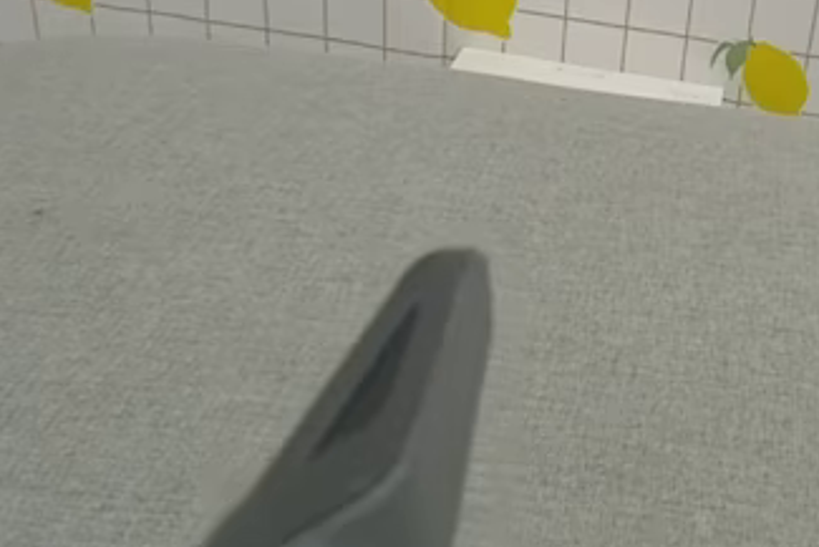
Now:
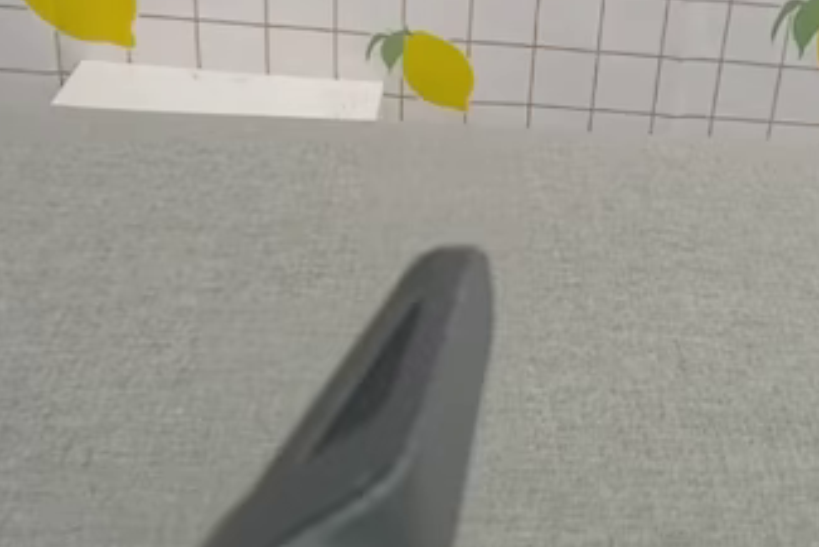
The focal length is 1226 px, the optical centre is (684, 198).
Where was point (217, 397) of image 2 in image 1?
[726, 331]
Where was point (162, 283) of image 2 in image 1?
[661, 234]
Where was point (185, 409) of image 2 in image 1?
[701, 338]
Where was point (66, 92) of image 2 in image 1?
[447, 75]
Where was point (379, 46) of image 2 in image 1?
[724, 54]
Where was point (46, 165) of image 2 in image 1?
[544, 127]
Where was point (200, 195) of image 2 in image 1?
[675, 164]
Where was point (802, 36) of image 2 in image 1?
out of view
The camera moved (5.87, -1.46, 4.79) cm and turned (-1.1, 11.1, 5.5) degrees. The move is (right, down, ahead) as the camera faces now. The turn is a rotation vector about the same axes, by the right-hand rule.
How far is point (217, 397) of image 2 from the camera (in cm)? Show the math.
Same point in image 1: (726, 331)
Lens distortion: small
Corrected for the turn = (726, 331) rotated by (1.1, -11.1, -5.5) degrees = (499, 315)
Shift in x = 499 - 217 = 282 px
Pixels from centre = 499 - 684 = -185 px
Depth = (focal length × move right - pixels from centre × move ahead) / shift = (1226 × 5.87 - (-185) × 4.79) / 282 = (7196.62 - (-886.15)) / 282 = 8082.77 / 282 = 28.7 cm
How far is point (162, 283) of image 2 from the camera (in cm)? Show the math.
Same point in image 1: (661, 234)
Lens distortion: small
Corrected for the turn = (661, 234) rotated by (1.1, -11.1, -5.5) degrees = (422, 225)
Shift in x = 422 - 162 = 260 px
Pixels from centre = 422 - 684 = -262 px
Depth = (focal length × move right - pixels from centre × move ahead) / shift = (1226 × 5.87 - (-262) × 4.79) / 260 = (7196.62 - (-1254.98)) / 260 = 8451.6 / 260 = 32.5 cm
